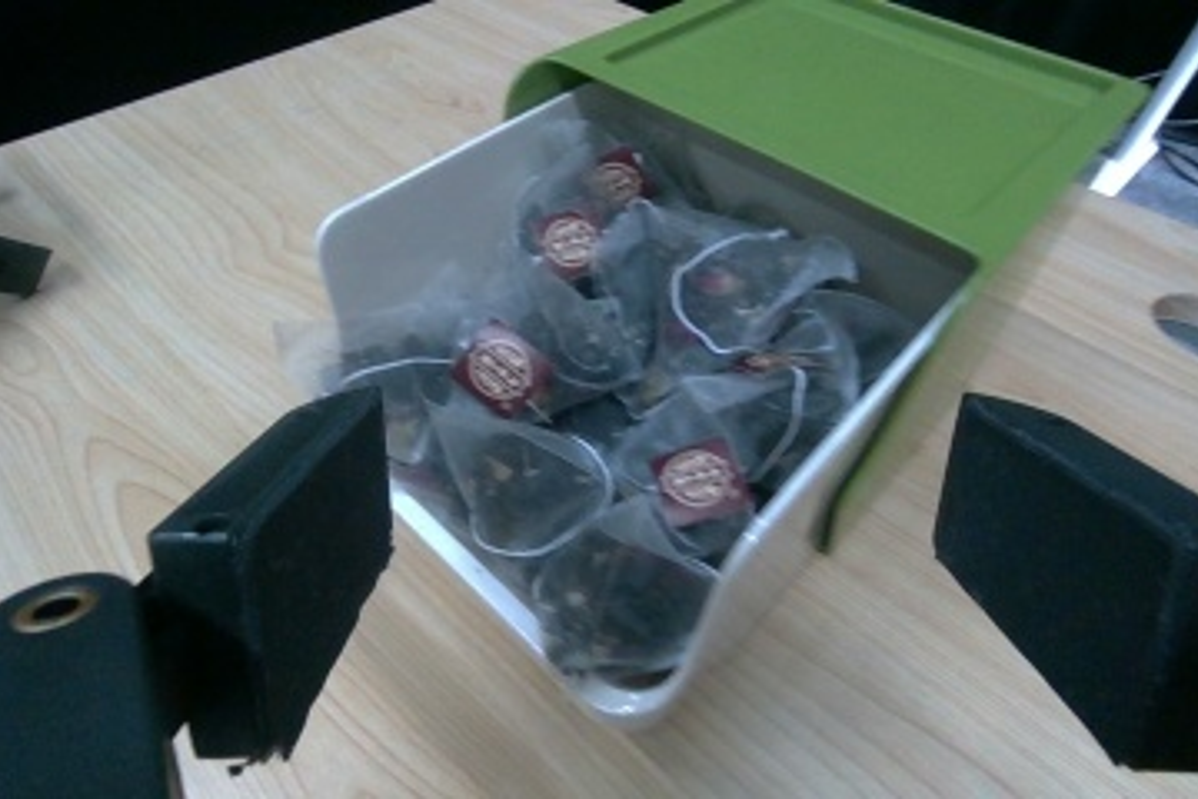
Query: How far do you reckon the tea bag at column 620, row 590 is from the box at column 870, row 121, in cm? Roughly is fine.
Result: 15 cm
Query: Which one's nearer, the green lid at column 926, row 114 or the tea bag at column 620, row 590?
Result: the tea bag
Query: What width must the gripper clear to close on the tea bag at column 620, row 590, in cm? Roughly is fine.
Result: 4 cm
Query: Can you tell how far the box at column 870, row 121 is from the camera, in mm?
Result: 201 mm
